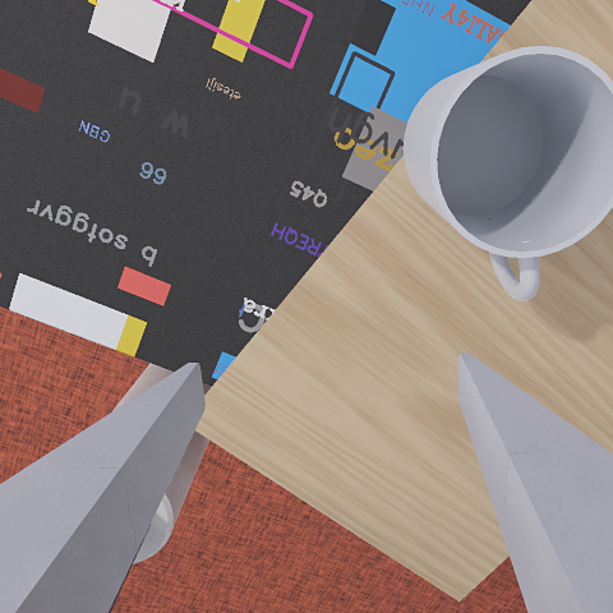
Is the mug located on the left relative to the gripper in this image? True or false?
False.
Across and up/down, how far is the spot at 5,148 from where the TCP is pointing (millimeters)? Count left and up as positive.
[207, 51]
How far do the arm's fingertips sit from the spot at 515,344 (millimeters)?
268
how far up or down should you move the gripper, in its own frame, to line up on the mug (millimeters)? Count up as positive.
46
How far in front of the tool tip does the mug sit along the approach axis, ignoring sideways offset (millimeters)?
222
